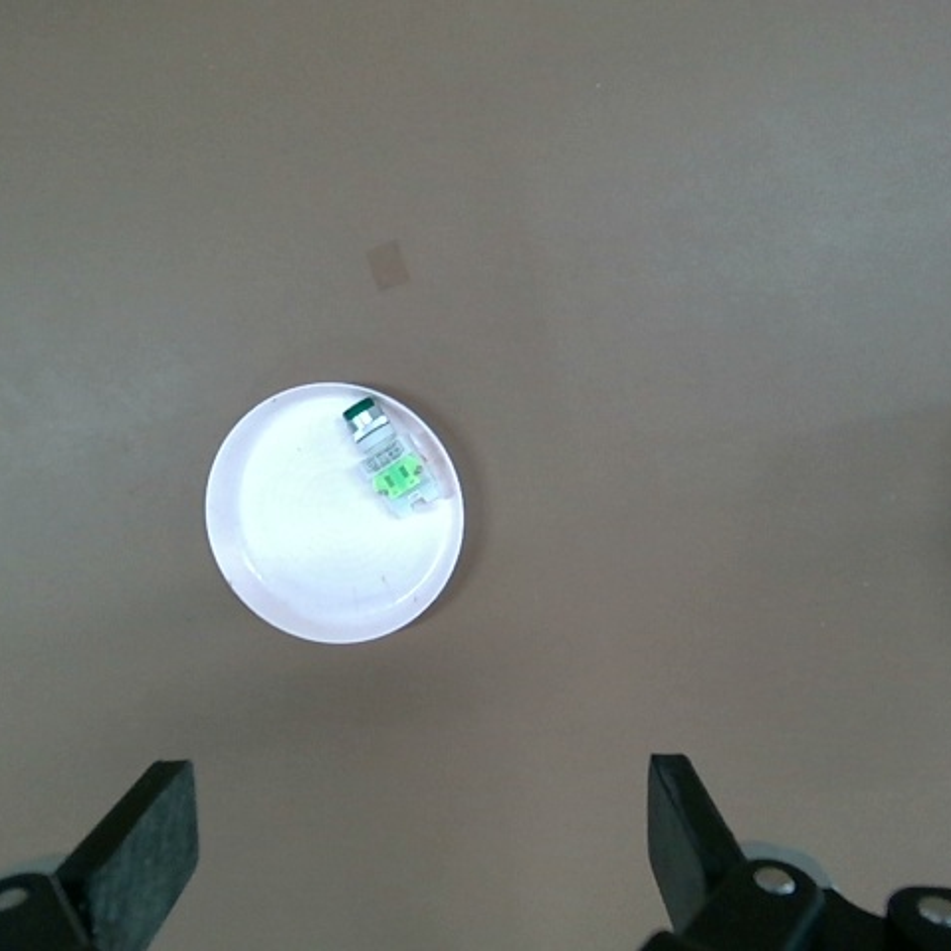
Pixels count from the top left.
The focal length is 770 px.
Q: What's the distance between the gripper's fingertips and the white plate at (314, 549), in cm? No need to be exact.
A: roughly 41cm
